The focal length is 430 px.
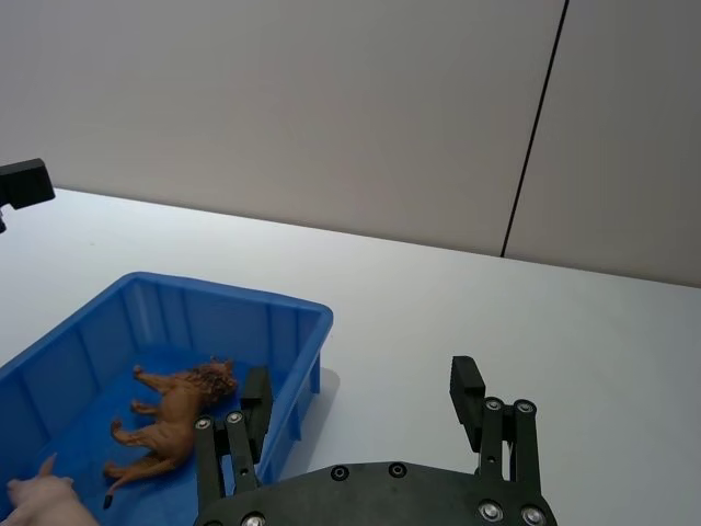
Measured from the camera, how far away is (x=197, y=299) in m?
0.349

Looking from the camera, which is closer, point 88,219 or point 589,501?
point 589,501

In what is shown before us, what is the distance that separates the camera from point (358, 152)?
55.2 centimetres

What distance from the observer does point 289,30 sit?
50.0cm

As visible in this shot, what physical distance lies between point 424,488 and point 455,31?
0.484m

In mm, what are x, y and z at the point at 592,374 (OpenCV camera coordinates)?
(221, 101, 390)

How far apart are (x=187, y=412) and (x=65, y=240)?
1.227ft

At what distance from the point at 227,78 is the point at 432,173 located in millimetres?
286

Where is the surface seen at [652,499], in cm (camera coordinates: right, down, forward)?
(20.5, 15.9, 28.9)

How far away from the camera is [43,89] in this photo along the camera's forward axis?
1.984 ft

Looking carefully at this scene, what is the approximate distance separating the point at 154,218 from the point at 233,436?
0.541m

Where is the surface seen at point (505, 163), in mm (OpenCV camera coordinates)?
(188, -120, 517)

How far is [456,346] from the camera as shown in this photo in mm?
413

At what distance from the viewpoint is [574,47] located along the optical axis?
1.459 feet

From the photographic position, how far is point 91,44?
558 mm

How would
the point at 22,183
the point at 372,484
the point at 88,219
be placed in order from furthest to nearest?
the point at 88,219 → the point at 22,183 → the point at 372,484

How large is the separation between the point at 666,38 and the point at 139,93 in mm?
616

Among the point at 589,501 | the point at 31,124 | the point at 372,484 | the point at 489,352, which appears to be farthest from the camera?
the point at 31,124

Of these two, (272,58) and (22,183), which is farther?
(272,58)

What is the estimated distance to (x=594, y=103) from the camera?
1.522ft

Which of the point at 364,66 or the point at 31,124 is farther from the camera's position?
the point at 31,124

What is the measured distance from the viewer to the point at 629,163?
48.3 cm

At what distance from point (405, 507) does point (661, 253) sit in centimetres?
56.7
